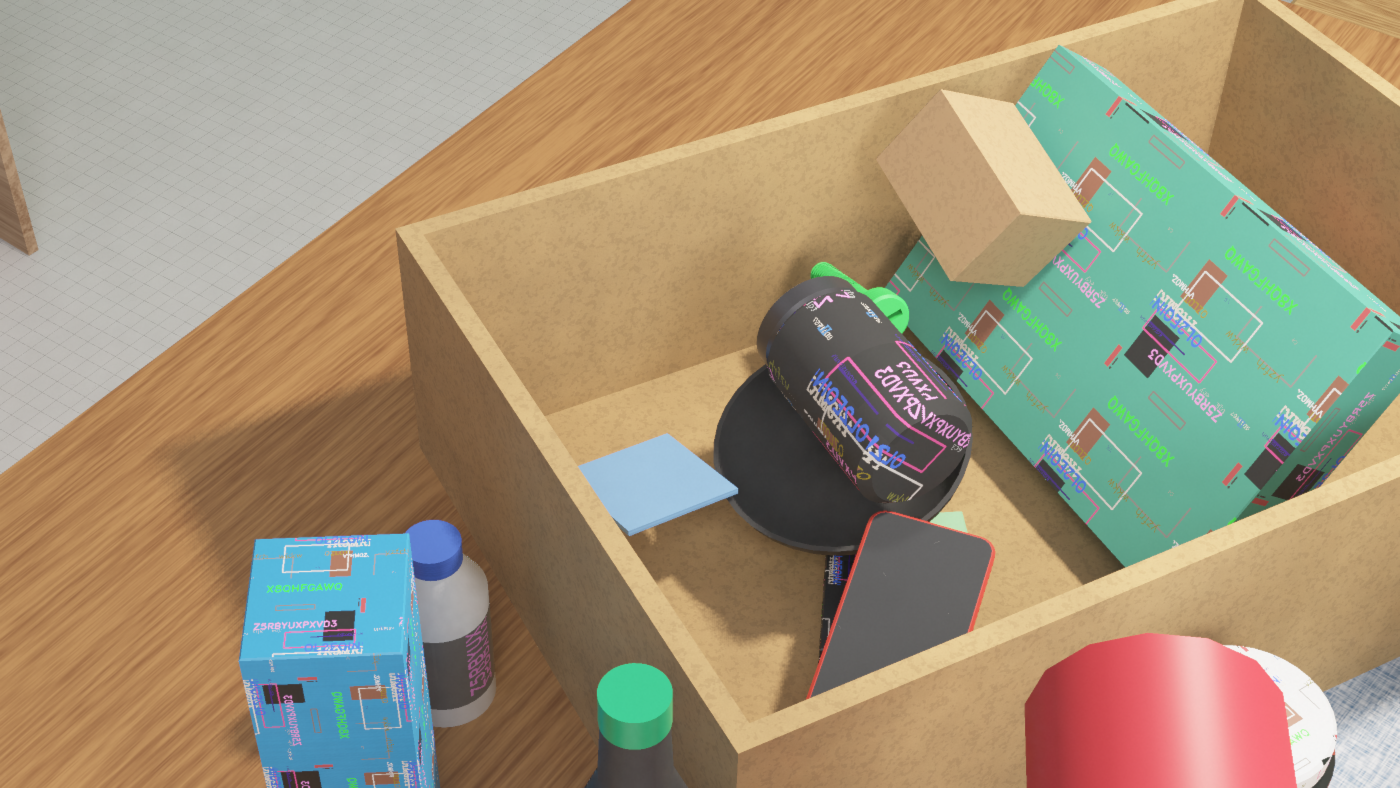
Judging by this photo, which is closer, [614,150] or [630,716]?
[630,716]

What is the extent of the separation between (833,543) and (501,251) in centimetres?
25.1

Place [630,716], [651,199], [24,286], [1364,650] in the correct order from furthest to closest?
1. [24,286]
2. [651,199]
3. [1364,650]
4. [630,716]

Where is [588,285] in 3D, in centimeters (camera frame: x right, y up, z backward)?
(-6.6, 6.5, -116.9)

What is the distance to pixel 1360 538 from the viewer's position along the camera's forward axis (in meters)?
0.980

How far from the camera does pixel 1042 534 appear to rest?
3.788 ft

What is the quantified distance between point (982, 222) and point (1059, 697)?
514mm

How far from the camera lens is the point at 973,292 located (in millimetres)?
1211

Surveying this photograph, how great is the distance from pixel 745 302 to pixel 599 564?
0.351 m

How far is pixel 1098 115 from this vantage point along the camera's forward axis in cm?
116.7

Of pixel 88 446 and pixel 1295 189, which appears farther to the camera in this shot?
pixel 1295 189

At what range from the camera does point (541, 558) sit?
1023 mm

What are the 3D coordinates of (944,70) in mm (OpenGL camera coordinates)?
(151, 200, -1212)

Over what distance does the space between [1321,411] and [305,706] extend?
545 mm

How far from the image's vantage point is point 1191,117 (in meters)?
1.340

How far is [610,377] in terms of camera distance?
1228mm

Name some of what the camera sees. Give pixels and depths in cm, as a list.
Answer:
- jar (863, 390): 103.6 cm

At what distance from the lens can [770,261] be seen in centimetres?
123.1
